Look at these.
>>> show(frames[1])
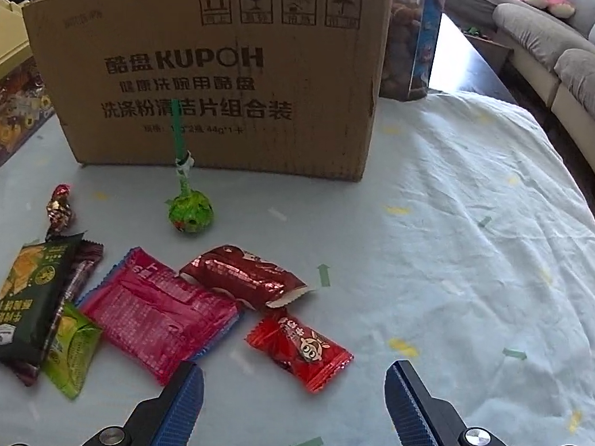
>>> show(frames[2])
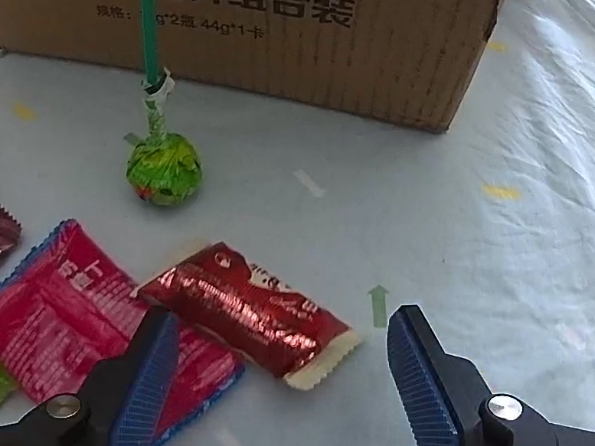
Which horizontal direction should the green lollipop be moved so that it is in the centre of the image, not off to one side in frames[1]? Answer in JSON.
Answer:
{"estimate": "right"}
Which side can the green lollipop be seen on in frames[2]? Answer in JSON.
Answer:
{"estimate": "left"}
